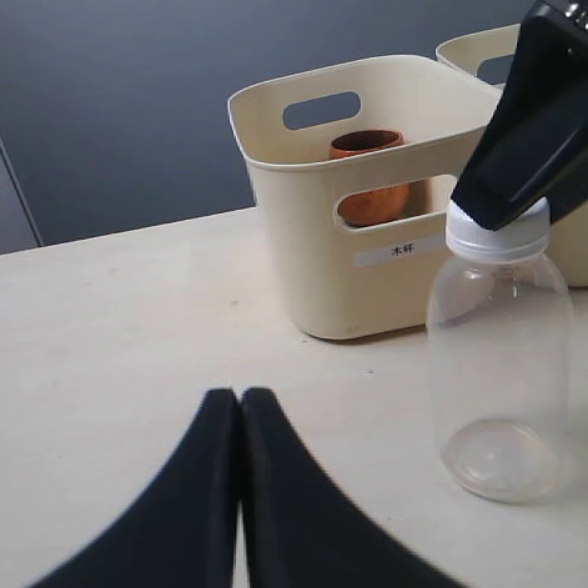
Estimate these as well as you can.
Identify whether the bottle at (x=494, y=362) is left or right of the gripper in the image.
Right.
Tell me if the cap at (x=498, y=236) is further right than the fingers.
Yes.
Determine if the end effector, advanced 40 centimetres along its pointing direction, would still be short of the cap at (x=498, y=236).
No.
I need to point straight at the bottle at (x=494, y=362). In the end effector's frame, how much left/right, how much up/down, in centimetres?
Right 12.5 centimetres, down 7.3 centimetres.
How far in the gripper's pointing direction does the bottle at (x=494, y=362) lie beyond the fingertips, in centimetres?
16.2 centimetres.
